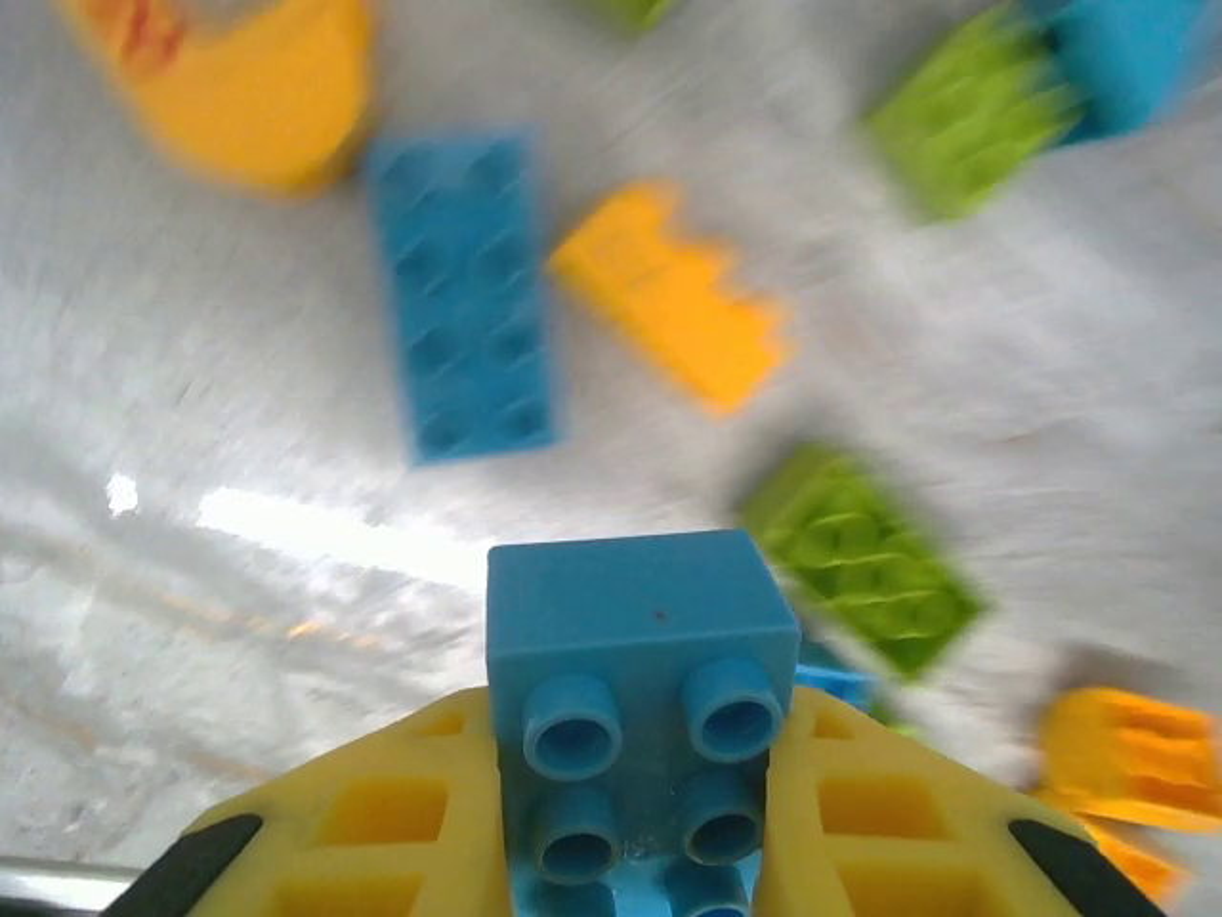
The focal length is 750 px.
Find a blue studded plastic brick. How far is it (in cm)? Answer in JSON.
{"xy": [455, 220], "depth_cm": 14.3}
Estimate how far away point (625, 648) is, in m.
0.07
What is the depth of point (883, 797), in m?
0.07
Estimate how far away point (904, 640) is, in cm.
19.1
